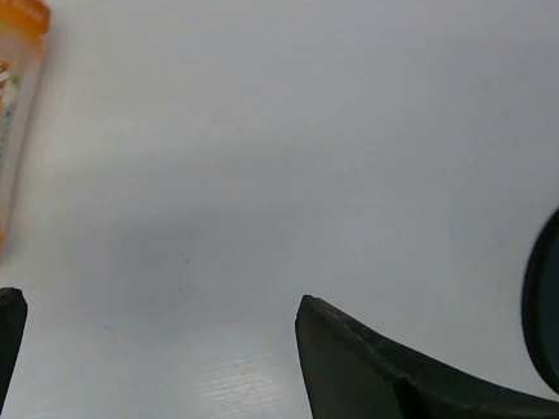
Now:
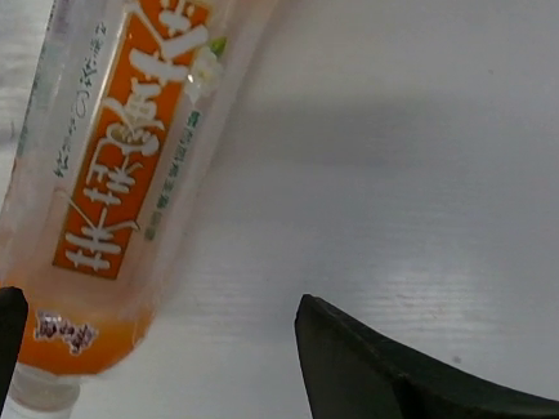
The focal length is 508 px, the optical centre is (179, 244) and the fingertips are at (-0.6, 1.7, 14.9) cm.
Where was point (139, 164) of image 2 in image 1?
out of view
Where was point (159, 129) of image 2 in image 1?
out of view
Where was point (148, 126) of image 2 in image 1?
out of view
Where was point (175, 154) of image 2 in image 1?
[1, 131]
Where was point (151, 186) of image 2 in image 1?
out of view
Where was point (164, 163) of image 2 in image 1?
out of view
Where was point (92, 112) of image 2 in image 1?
out of view
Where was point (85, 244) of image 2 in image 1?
out of view
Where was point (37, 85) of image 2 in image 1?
out of view
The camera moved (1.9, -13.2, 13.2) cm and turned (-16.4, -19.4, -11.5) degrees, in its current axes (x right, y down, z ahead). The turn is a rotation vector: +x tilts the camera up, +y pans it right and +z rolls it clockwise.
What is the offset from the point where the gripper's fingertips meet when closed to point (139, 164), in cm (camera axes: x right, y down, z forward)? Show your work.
Same point in image 1: out of view, so can't triangulate
Estimated depth: about 14.2 cm
Right of the camera = (x - centre x) * depth / focal length = (139 - 179) * 14.2 / 508 = -1.1 cm
Down from the camera = (y - centre y) * depth / focal length = (164 - 244) * 14.2 / 508 = -2.2 cm
From the fingertips = (right, down, depth) - fingertips = (-1.1, -2.2, 14.2) - (-0.6, 1.7, 14.9) = (-0.5, -3.9, -0.7) cm
Is that point where the fingertips would close? no
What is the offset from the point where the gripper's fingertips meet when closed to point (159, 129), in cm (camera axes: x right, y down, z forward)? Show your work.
Same point in image 1: out of view, so can't triangulate
Estimated depth: about 13.8 cm
Right of the camera = (x - centre x) * depth / focal length = (159 - 179) * 13.8 / 508 = -0.5 cm
Down from the camera = (y - centre y) * depth / focal length = (129 - 244) * 13.8 / 508 = -3.1 cm
From the fingertips = (right, down, depth) - fingertips = (-0.5, -3.1, 13.8) - (-0.6, 1.7, 14.9) = (0.1, -4.8, -1.1) cm
Is that point where the fingertips would close? no
